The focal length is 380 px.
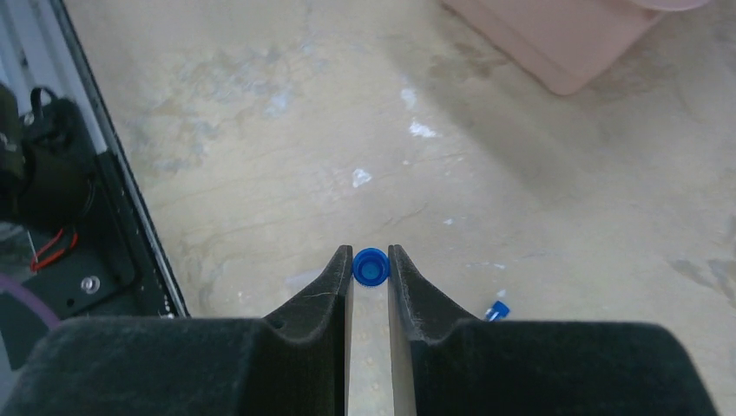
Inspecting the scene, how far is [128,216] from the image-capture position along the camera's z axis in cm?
32.6

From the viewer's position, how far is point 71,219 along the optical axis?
312 mm

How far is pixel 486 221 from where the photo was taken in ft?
1.04

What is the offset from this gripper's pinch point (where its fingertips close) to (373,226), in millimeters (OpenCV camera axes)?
(0, -5, 170)

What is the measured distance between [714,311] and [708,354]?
33 mm

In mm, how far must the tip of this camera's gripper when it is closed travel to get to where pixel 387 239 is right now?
167

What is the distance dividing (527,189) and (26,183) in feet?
1.25

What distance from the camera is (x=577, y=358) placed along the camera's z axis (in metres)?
0.03

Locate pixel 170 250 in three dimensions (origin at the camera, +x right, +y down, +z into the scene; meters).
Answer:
(-0.176, 0.031, 0.323)

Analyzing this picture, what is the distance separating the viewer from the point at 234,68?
366 millimetres

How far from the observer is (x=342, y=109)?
1.145 ft

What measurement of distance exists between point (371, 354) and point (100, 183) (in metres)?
0.28

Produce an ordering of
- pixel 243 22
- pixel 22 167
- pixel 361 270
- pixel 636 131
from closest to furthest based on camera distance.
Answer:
pixel 361 270, pixel 22 167, pixel 636 131, pixel 243 22

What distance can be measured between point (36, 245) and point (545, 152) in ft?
1.46

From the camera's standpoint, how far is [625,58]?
34.9cm

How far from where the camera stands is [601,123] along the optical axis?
334 mm

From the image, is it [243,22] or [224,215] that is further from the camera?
[243,22]

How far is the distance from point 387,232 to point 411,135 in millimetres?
92

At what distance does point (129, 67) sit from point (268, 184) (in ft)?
0.65

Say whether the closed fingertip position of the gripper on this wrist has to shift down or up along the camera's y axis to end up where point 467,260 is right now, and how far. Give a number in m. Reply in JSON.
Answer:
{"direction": "down", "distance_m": 0.023}

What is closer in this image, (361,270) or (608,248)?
(361,270)

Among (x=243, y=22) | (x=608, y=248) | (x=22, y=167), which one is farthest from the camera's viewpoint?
(x=243, y=22)

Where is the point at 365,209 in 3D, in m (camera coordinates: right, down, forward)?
(-0.008, -0.004, 0.324)

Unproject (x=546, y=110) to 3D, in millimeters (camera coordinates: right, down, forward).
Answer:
(155, -94, 339)

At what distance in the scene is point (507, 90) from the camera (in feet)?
1.14

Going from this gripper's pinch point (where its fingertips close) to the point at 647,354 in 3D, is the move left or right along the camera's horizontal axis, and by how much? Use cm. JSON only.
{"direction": "right", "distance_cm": 2.6}
